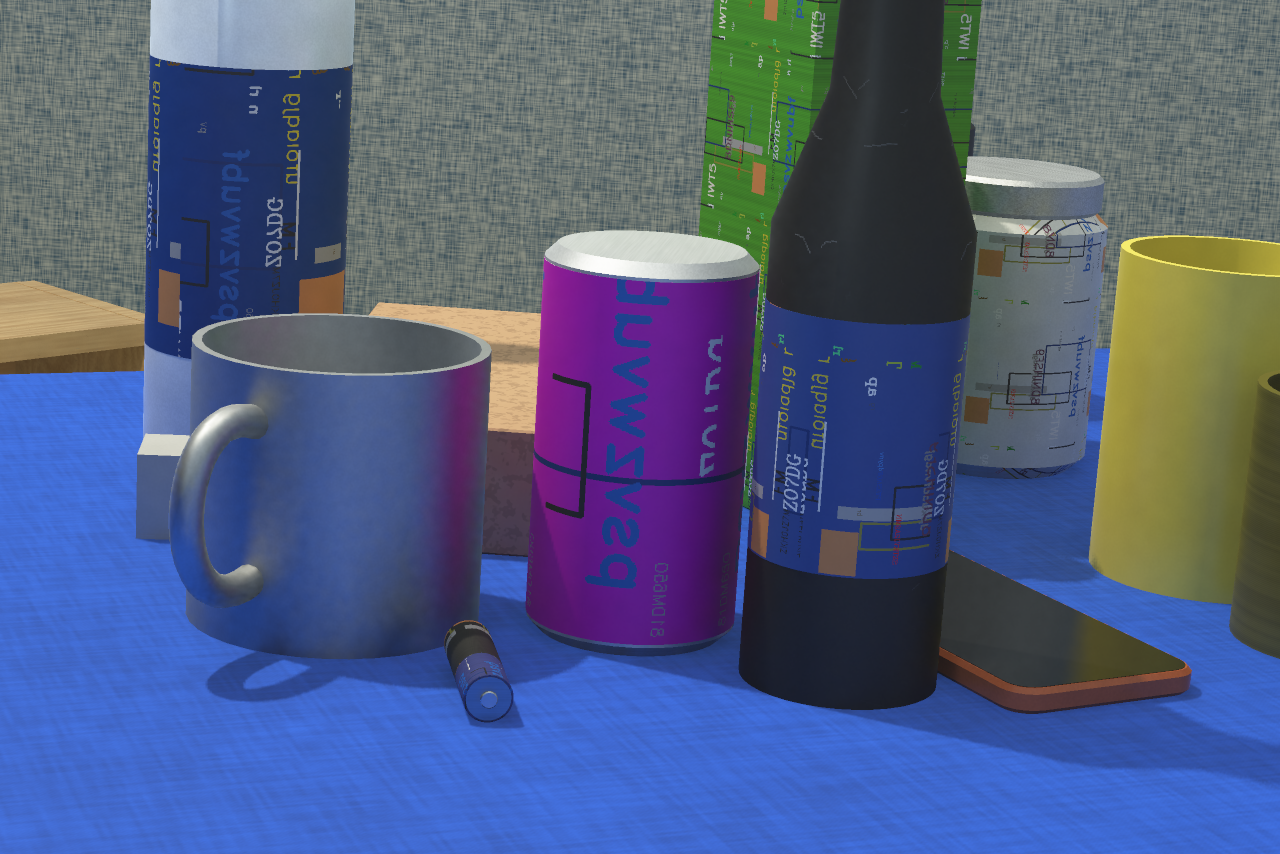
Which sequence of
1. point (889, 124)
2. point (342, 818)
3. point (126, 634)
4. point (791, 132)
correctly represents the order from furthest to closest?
1. point (791, 132)
2. point (126, 634)
3. point (889, 124)
4. point (342, 818)

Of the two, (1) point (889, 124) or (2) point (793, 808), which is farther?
(1) point (889, 124)

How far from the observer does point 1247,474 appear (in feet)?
2.857

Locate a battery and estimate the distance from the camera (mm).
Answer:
(478, 671), 750 mm

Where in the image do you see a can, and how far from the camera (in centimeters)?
[640,440], 79.6 centimeters

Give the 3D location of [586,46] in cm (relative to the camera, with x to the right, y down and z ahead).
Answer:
(-7.7, -54.6, 382.9)

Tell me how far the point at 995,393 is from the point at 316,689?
1.230 feet

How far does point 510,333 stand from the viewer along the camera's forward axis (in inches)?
41.80

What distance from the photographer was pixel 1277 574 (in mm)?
850

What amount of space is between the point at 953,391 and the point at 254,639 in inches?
8.68

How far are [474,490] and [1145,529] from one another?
24.6 cm

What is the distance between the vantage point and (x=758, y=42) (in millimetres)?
966

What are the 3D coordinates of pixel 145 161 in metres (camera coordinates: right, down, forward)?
(-0.716, -0.385, 3.865)

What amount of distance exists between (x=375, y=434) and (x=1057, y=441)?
370 mm

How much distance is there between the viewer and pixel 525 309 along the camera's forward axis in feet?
12.854

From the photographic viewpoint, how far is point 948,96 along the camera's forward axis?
96.5cm

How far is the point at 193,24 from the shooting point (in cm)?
97.3

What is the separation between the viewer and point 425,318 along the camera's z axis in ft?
3.546

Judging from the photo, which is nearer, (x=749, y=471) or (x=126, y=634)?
(x=126, y=634)
